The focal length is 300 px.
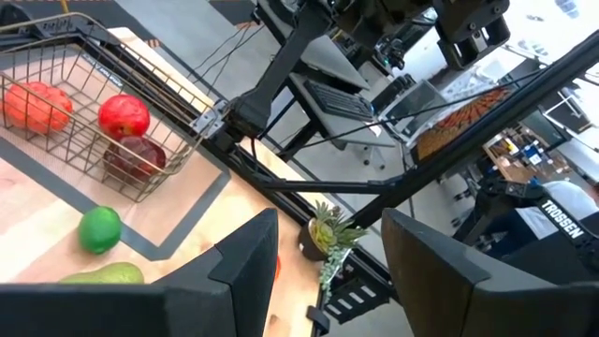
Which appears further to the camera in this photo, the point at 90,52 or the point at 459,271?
the point at 90,52

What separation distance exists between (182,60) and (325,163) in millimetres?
1562

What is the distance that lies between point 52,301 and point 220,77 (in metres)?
2.840

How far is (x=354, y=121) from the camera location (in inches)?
52.09

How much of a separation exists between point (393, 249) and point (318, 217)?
59.9 centimetres

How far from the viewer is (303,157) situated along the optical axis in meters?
2.813

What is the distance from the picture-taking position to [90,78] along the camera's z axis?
59.1 centimetres

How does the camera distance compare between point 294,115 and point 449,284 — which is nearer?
point 449,284

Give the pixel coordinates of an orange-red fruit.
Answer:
[36,105]

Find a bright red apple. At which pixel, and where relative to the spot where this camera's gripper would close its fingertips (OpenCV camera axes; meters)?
(124,115), offset (-0.310, -0.113, 0.400)

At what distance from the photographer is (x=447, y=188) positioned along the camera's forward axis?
16.776 ft

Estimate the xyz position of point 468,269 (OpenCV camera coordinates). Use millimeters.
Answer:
(35, 20, 63)

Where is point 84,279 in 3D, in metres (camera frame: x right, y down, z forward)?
(-0.250, 0.124, 0.345)

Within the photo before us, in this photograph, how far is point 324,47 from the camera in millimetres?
1543

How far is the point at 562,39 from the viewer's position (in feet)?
11.856

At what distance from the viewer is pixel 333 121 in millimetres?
1175

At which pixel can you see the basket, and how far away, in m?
[179,112], 0.687 m

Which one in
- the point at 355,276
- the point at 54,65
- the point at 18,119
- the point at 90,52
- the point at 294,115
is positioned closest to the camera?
the point at 18,119

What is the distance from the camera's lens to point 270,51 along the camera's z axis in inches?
147.92

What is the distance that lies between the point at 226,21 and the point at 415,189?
3556 mm
